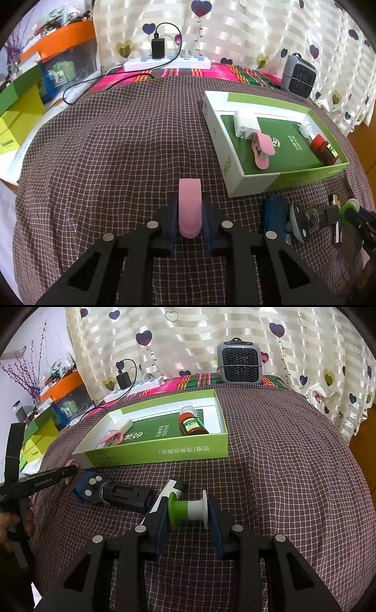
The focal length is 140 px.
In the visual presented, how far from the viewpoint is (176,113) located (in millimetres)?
200

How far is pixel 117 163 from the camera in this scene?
0.480ft

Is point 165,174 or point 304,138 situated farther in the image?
point 304,138

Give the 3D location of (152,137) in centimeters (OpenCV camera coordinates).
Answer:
(-4.3, -2.6, 17.2)

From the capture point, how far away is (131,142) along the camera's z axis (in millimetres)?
167

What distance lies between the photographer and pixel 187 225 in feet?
0.321

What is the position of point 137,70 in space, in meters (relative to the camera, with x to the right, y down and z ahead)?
(-0.142, -0.250, 0.336)

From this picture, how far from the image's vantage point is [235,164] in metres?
0.109

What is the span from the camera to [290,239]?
101 mm

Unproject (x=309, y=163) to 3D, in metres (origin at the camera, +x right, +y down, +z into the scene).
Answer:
(0.183, 0.007, 0.160)

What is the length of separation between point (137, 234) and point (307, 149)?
258 millimetres

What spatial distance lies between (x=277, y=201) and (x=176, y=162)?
4.28 inches

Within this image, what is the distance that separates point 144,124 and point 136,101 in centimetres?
7.1

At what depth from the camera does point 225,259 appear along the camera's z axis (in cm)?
9.4

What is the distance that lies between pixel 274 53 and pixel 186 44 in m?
0.322

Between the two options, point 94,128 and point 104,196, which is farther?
point 94,128

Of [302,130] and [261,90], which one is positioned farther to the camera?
[261,90]

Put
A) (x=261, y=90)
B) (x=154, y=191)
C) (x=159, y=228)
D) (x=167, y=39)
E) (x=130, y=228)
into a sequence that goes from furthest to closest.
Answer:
(x=167, y=39), (x=261, y=90), (x=154, y=191), (x=130, y=228), (x=159, y=228)

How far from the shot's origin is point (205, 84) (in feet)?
0.904

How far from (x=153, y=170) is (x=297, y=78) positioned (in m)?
0.438

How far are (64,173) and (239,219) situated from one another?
200 mm

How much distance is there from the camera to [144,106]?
21.5 centimetres

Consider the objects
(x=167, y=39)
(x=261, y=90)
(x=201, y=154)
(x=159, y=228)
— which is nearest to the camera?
(x=159, y=228)
